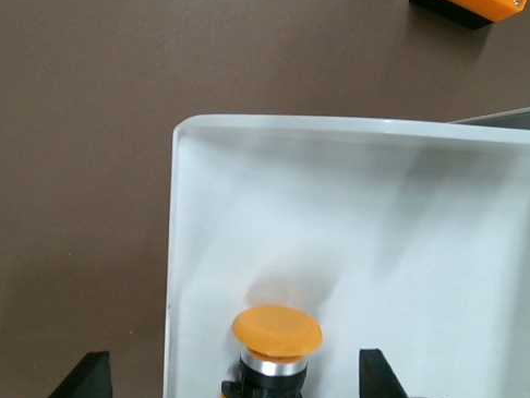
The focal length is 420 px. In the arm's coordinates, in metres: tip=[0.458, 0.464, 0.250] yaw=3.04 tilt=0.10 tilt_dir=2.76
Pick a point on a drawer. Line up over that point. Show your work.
Drawer: at (423, 215)
Going straight down, the gripper lands at: (233, 337)
Error right in the picture ~ 0.093 m
Error up in the picture ~ 0.048 m
Picture right, in the arm's axes = (cos(yaw), sin(yaw)) = (cos(3.04), sin(3.04)) = (-0.995, 0.101)
Picture up, in the arm's axes = (-sin(yaw), cos(yaw)) = (-0.101, -0.995)
Move = error right * picture right + error up * picture up = 0.093 * (-0.995, 0.101) + 0.048 * (-0.101, -0.995) = (-0.097, -0.038) m
Goal = tip + move = (0.458, 0.464) + (-0.097, -0.038) = (0.361, 0.426) m
Distance to move = sqrt((-0.097)**2 + (-0.038)**2) = 0.104 m
Lined up to begin with (within 0.02 m)? 0.104 >= 0.02, so no
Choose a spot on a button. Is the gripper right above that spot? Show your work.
Button: at (276, 334)
Going straight down, the gripper lands at: (233, 337)
Error right in the picture ~ 0.017 m
Error up in the picture ~ 0.004 m
Picture right, in the arm's axes = (cos(yaw), sin(yaw)) = (cos(3.04), sin(3.04)) = (-0.995, 0.101)
Picture up, in the arm's axes = (-sin(yaw), cos(yaw)) = (-0.101, -0.995)
Move = error right * picture right + error up * picture up = 0.017 * (-0.995, 0.101) + 0.004 * (-0.101, -0.995) = (-0.017, -0.002) m
Goal = tip + move = (0.458, 0.464) + (-0.017, -0.002) = (0.441, 0.462) m
Distance to move = sqrt((-0.017)**2 + (-0.002)**2) = 0.017 m
Lined up (within 0.02 m)? 0.017 < 0.02, so yes
